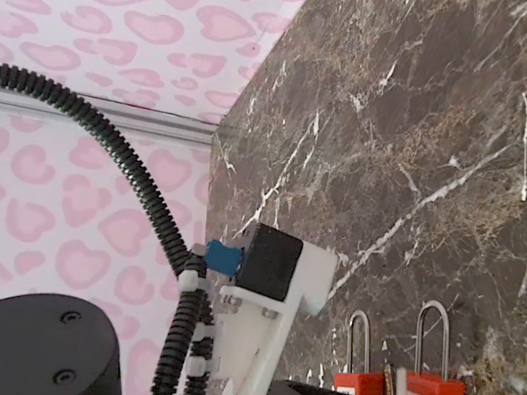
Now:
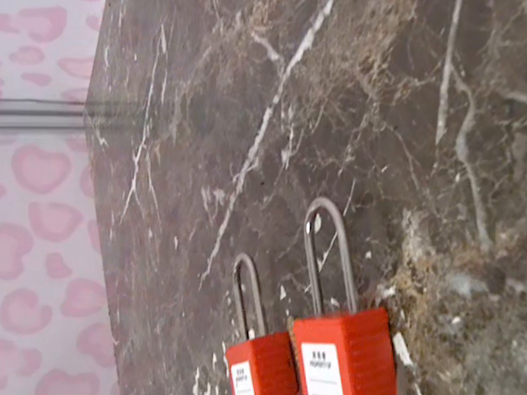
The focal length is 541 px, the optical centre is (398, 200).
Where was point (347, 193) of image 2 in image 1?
[450, 300]
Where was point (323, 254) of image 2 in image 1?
[424, 332]
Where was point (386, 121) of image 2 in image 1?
[488, 268]
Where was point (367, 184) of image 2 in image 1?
[467, 300]
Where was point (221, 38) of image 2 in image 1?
[371, 153]
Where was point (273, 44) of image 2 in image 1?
[414, 180]
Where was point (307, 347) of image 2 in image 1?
[407, 393]
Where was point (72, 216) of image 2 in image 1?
[184, 214]
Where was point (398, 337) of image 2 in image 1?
out of view
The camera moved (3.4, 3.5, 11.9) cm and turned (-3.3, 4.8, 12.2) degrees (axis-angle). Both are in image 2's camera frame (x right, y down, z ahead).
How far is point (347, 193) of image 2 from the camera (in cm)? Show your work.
Match in image 1: (450, 300)
Lens distortion: small, but non-square pixels can throw off triangulation
Estimated depth ≈ 20.9 cm
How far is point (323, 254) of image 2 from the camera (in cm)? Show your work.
Match in image 1: (424, 332)
Lens distortion: small, but non-square pixels can throw off triangulation
Estimated depth ≈ 22.8 cm
